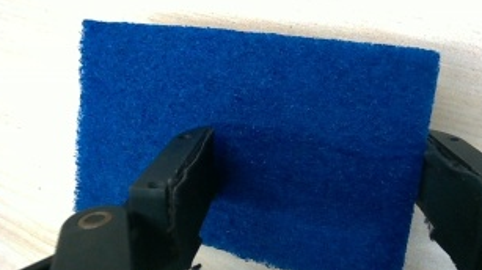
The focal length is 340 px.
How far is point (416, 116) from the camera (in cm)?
9.5
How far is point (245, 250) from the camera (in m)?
0.120
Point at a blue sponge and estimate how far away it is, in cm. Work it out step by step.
Position in the image: (314, 104)
Endpoints: (237, 254), (262, 34)
Size in the image = sqrt((262 - 237)**2 + (254 - 34)**2) = 221 px
Actual size ~ 7.6 cm
Depth = focal length * actual size / size in the image = 340 * 7.6 / 221 = 11.7 cm
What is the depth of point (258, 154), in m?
0.115
